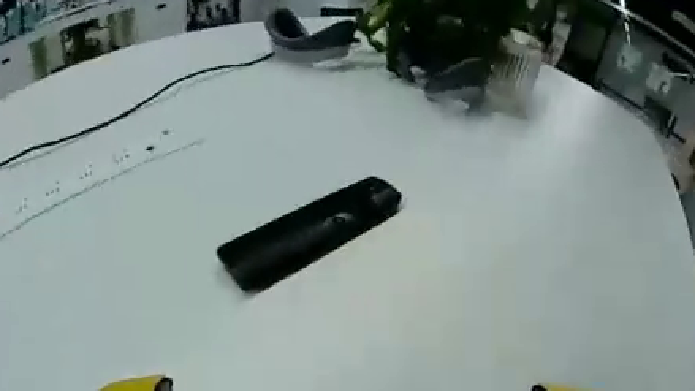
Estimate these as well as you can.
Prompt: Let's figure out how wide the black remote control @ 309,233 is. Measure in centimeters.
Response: 4.0 centimeters.

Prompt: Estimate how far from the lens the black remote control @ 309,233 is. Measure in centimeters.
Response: 23.5 centimeters.

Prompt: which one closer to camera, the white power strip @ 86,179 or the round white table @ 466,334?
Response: The round white table.

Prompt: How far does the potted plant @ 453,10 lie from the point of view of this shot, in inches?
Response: 17.8 inches.

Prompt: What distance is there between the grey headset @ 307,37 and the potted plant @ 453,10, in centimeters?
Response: 24.8 centimeters.

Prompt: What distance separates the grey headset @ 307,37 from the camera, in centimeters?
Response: 50.3 centimeters.

